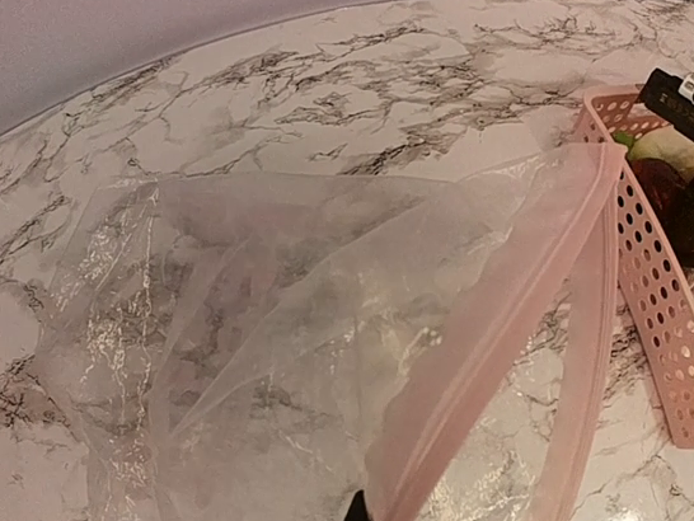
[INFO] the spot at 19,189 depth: 38.9 cm
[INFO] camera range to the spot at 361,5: 45.1 cm
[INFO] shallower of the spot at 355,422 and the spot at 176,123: the spot at 355,422
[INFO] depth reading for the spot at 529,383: 27.8 cm
